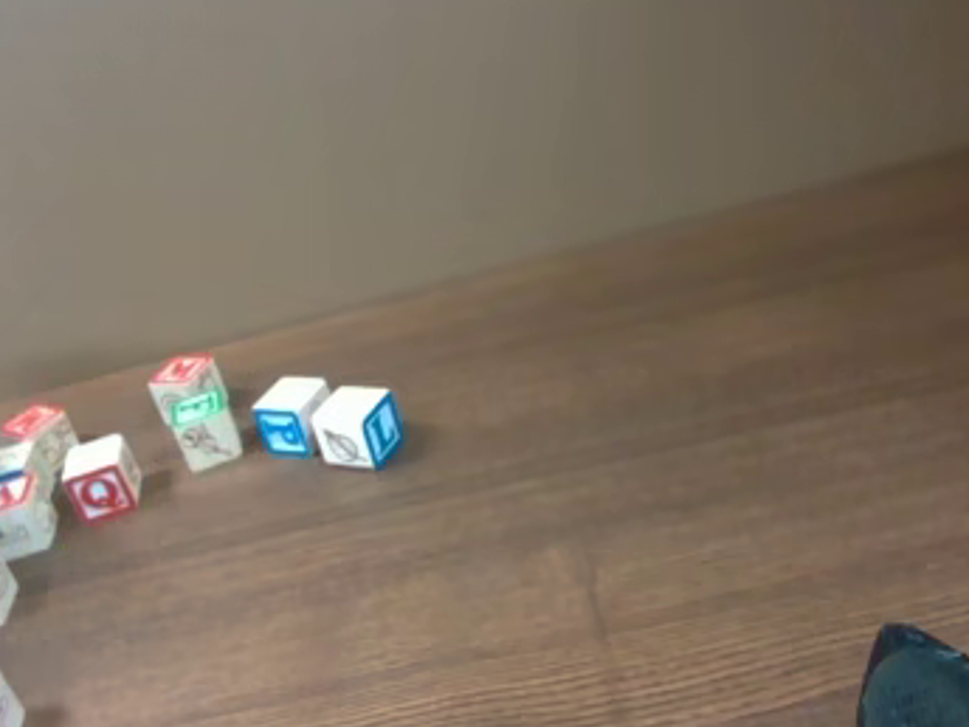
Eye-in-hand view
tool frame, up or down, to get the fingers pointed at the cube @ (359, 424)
It's down in the gripper's frame.

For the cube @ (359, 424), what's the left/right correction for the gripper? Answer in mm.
Approximately 33 mm left.

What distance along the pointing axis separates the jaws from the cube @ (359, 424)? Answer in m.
The cube @ (359, 424): 0.315 m.

